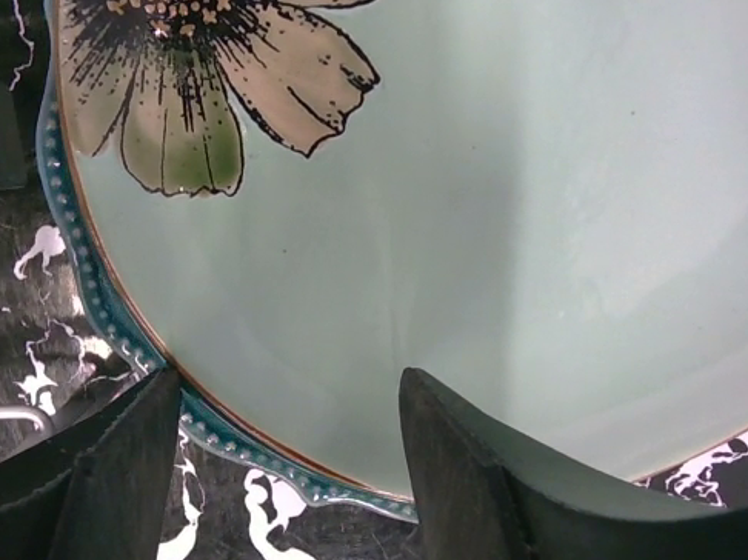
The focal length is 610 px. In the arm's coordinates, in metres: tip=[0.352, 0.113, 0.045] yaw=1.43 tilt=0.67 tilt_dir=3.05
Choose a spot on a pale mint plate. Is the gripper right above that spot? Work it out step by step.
Pale mint plate: pixel (479, 153)
Going straight down, the gripper lands at: (291, 366)
Gap right in the image ≈ 0.050 m
Gap up in the image ≈ 0.057 m
Image right, in the arm's axes = (cos(yaw), sin(yaw)) = (cos(1.43), sin(1.43)) = (0.140, 0.990)
Image up, in the arm's axes = (-sin(yaw), cos(yaw)) = (-0.990, 0.140)
Move = gap right * image right + gap up * image up = 0.050 * (0.140, 0.990) + 0.057 * (-0.990, 0.140) = (-0.049, 0.057) m
Goal = tip + move = (0.352, 0.113) + (-0.049, 0.057) = (0.303, 0.170) m
Length of the move = sqrt((-0.049)^2 + 0.057^2) = 0.075 m
Lined up (within 0.02 m)? 0.075 >= 0.02, so no
